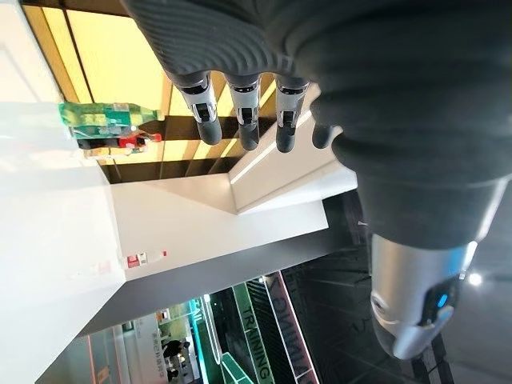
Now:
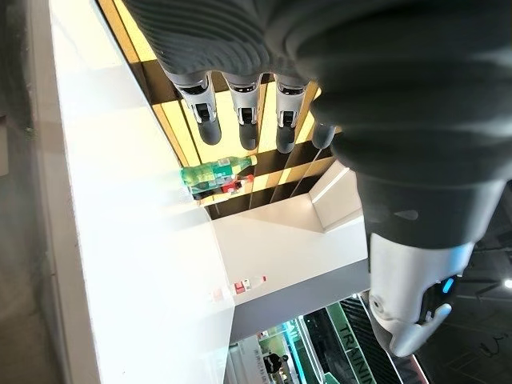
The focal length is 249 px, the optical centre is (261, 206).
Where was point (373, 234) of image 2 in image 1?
on the gripper
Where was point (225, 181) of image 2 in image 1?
[121, 131]
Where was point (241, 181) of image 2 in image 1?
[145, 138]
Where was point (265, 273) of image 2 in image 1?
[166, 247]
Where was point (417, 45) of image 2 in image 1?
on the gripper
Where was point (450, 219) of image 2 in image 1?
on the gripper
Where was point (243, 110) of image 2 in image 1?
on the gripper
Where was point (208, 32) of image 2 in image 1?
on the gripper
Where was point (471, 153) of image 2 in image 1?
on the gripper
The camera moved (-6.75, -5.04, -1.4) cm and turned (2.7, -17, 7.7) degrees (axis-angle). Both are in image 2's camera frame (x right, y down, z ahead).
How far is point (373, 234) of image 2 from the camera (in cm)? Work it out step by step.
In image 1: it moves with the camera, so can't triangulate
Estimated depth ≈ 8.3 cm
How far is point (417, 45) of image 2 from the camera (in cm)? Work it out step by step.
In image 1: it moves with the camera, so can't triangulate
Estimated depth ≈ 4.5 cm
